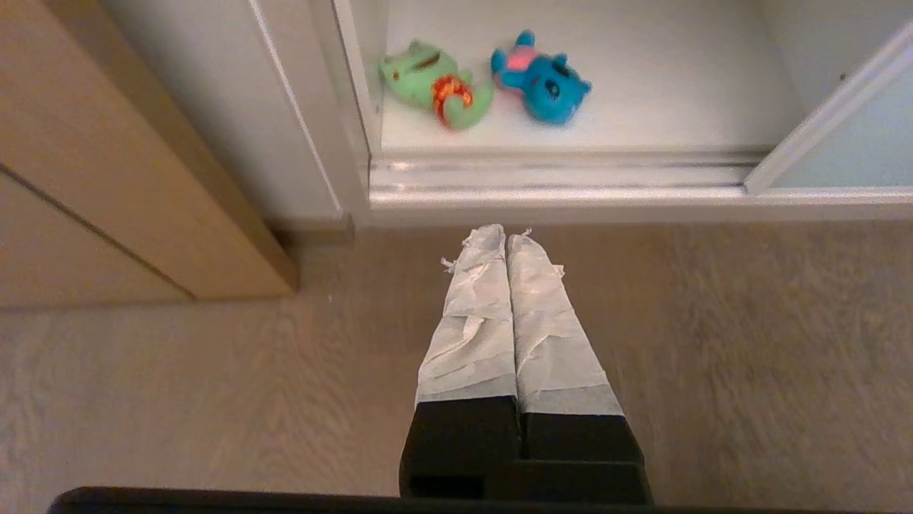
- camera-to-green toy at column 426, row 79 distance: 0.76 m
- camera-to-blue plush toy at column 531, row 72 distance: 0.76 m
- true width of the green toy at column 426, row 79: 0.10 m
